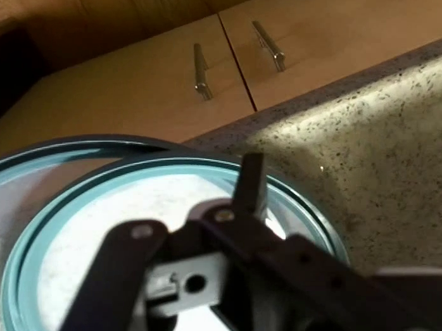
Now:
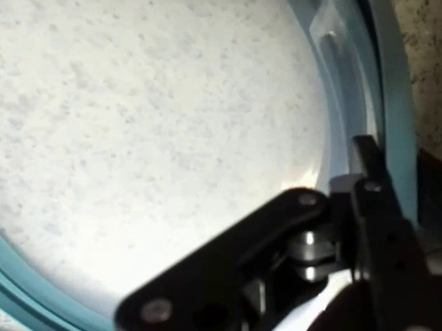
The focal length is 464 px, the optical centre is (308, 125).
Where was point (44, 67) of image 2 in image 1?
hidden
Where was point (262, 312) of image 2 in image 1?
on the gripper
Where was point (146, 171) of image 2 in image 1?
hidden
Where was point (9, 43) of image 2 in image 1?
[75, 256]
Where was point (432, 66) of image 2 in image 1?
hidden
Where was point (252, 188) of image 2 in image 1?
[215, 329]
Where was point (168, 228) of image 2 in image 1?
out of view
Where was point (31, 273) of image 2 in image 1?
out of view
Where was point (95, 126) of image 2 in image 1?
hidden
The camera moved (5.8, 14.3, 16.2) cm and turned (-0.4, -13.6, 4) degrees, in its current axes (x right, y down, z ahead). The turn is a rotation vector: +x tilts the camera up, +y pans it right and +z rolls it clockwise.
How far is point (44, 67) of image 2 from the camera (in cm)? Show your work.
Match in image 1: hidden, so can't triangulate
Depth by eye ≈ 22.1 cm
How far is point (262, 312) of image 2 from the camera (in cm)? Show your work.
Match in image 1: it moves with the camera, so can't triangulate
Depth by eye ≈ 10.6 cm
